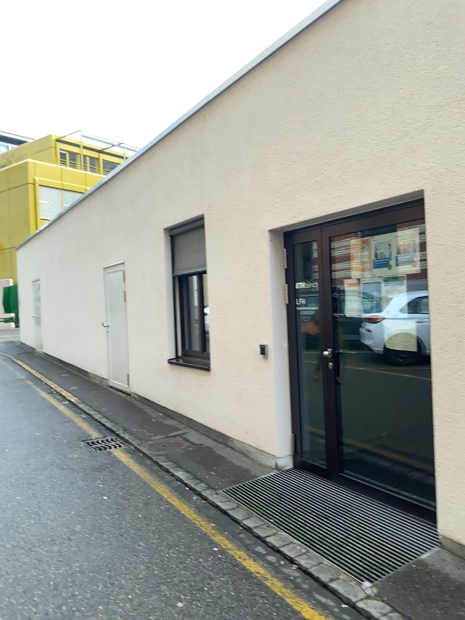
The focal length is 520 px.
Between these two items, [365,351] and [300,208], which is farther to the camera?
[300,208]

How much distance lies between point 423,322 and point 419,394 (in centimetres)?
52

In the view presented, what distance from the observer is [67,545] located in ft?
11.0

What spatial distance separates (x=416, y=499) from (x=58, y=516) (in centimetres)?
256

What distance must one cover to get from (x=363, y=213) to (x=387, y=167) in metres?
0.48

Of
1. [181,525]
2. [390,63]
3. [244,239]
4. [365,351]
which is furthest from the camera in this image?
[244,239]

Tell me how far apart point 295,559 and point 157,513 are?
3.82 feet

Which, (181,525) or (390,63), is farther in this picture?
(181,525)

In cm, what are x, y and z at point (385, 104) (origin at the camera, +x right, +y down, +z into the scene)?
(100, -130, 337)

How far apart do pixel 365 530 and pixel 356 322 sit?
4.82ft

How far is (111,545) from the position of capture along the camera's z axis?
3.34 m

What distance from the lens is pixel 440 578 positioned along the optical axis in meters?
2.86

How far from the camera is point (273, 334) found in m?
4.69

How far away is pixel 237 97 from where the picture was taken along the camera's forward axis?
4.89m

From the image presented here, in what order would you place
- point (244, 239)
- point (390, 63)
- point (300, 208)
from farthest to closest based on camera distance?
point (244, 239) > point (300, 208) > point (390, 63)

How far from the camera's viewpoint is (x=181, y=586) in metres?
2.90

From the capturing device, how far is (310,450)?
450cm

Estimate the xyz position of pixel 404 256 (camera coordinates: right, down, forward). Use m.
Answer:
(1.18, -0.32, 3.52)

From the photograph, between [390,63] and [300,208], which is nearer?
[390,63]

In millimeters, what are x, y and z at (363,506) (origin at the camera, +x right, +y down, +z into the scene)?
(943, 1452, 3691)

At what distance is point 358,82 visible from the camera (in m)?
3.57

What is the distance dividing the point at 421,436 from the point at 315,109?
2.50 meters

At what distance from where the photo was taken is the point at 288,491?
4.09 m
